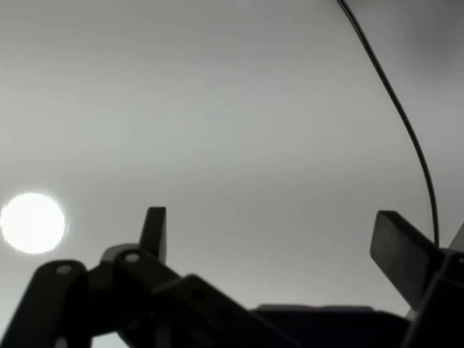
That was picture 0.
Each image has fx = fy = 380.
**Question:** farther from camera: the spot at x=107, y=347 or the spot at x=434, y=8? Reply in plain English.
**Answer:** Farther: the spot at x=107, y=347

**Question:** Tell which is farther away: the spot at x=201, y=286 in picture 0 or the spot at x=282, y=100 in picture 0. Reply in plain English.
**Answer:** The spot at x=282, y=100 in picture 0, I'd say.

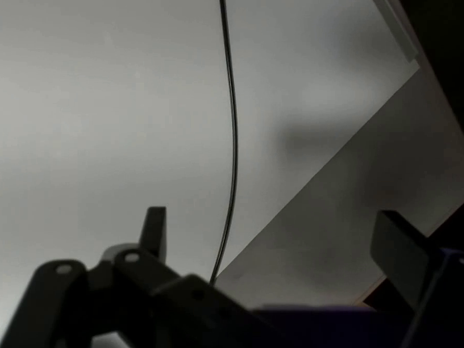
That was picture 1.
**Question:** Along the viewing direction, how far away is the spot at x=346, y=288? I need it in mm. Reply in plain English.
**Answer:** The camera is 448 millimetres from the spot at x=346, y=288.

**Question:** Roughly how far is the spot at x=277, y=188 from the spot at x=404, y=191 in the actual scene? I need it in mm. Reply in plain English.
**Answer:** That's roughly 160 millimetres.

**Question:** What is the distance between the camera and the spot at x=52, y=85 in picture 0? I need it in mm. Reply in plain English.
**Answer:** Looks like 357 millimetres.

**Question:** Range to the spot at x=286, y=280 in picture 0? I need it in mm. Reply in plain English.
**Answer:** Looks like 443 millimetres.

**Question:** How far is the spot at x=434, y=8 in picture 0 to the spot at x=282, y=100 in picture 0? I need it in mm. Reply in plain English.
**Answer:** It's about 157 millimetres.

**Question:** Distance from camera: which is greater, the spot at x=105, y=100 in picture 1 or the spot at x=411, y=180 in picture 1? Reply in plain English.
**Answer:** The spot at x=411, y=180 in picture 1 is the more distant one.

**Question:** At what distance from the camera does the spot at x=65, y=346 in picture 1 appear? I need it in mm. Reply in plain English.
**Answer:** 80 millimetres or so.

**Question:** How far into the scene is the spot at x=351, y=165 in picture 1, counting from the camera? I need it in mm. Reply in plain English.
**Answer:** It's roughly 418 millimetres from the lens.

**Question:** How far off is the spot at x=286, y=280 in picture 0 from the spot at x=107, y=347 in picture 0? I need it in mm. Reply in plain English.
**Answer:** Somewhere around 231 millimetres.

